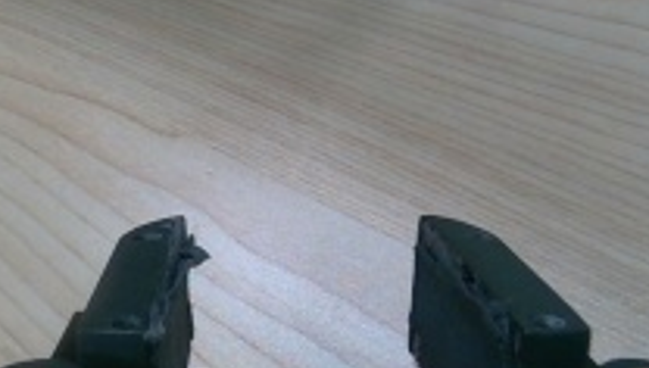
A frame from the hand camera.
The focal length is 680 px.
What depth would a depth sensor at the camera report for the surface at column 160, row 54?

Approximately 20.8 cm

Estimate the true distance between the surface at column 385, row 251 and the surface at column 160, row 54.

Approximately 9.8 cm

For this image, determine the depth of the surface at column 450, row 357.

Approximately 8.9 cm

